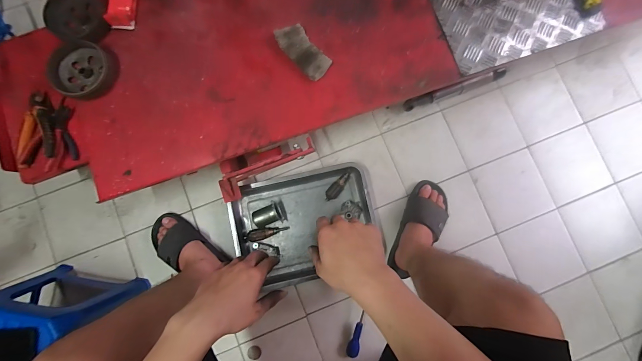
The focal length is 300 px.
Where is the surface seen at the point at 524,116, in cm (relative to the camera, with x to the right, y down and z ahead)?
(64.2, -20.2, 92.1)

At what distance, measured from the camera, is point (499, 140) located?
89.4 centimetres

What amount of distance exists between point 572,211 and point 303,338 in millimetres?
882

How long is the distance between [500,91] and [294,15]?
0.677 meters

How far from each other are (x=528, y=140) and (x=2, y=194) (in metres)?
1.596

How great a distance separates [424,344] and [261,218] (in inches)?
23.15

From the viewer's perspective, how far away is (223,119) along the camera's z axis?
71.4cm

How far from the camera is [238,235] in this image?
0.842m

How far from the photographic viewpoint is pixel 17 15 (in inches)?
37.18

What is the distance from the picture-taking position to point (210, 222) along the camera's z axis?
0.875 metres

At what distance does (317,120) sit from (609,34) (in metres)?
0.983

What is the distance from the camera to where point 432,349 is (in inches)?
11.60

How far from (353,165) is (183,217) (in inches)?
20.51

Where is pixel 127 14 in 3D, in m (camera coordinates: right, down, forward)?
(-0.479, -0.412, 0.740)

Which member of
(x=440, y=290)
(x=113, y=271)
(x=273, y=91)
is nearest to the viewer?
(x=440, y=290)

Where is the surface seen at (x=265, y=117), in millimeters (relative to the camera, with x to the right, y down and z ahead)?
(-132, -152, 711)

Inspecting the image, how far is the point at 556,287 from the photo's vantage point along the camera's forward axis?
87.1 centimetres

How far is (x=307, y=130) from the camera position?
2.384ft

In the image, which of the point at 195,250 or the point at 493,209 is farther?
the point at 493,209

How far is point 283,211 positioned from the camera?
883 mm

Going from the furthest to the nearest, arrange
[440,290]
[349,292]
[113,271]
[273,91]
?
[113,271] > [273,91] > [440,290] > [349,292]

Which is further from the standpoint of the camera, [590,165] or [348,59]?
[590,165]
